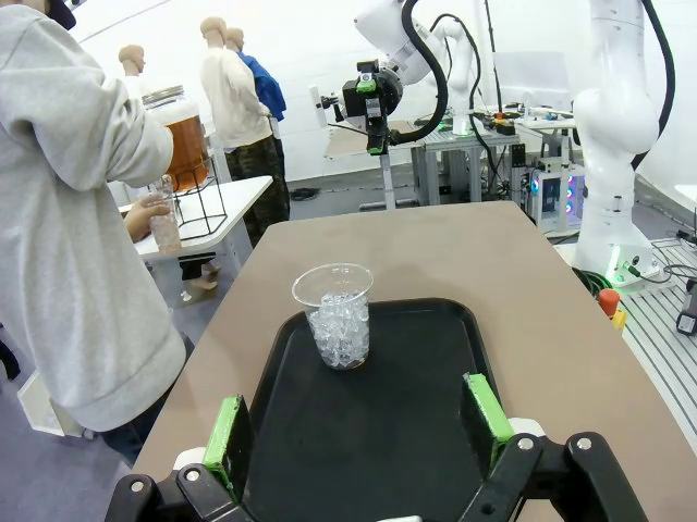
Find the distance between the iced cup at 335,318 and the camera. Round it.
43 cm
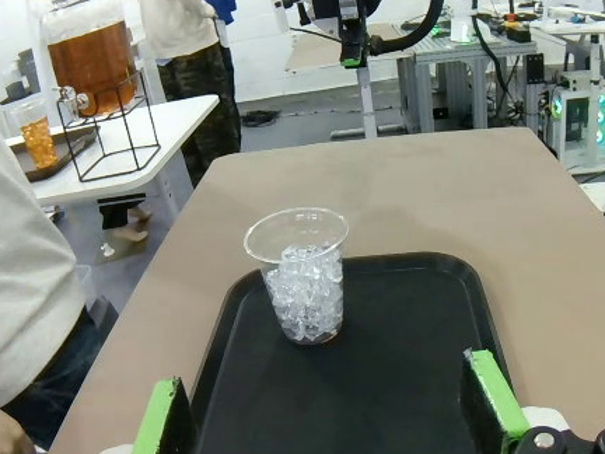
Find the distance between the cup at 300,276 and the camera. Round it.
43 cm
